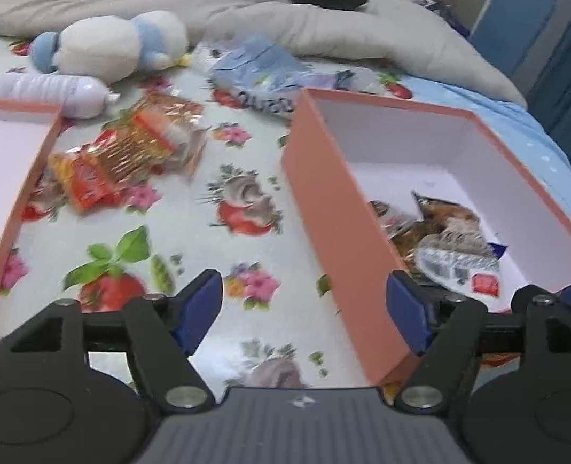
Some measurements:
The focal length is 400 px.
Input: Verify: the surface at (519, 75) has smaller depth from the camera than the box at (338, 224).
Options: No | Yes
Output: No
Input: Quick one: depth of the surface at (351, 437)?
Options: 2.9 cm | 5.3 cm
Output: 5.3 cm
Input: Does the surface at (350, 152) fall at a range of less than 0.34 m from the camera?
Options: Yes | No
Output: No
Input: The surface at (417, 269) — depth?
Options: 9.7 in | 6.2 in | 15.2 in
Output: 15.2 in
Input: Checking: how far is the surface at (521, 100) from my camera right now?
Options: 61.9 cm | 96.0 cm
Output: 96.0 cm
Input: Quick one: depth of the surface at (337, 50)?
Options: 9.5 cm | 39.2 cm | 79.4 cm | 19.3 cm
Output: 79.4 cm
